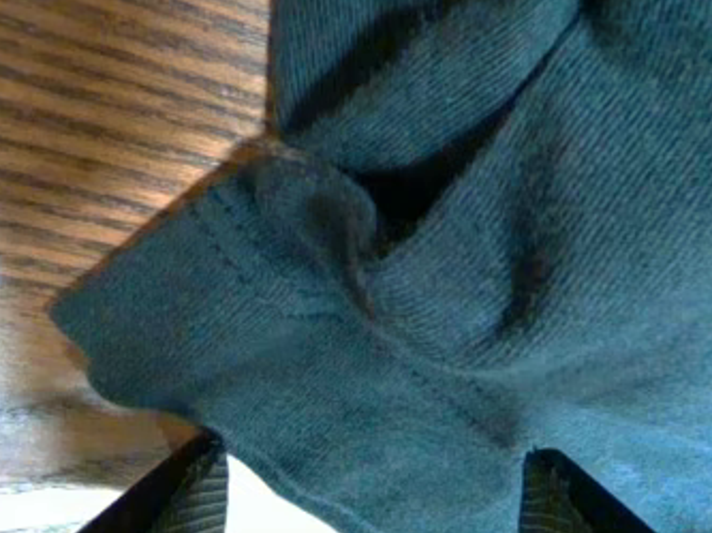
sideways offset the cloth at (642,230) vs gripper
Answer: 33 millimetres to the right
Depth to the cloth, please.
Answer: about 83 millimetres
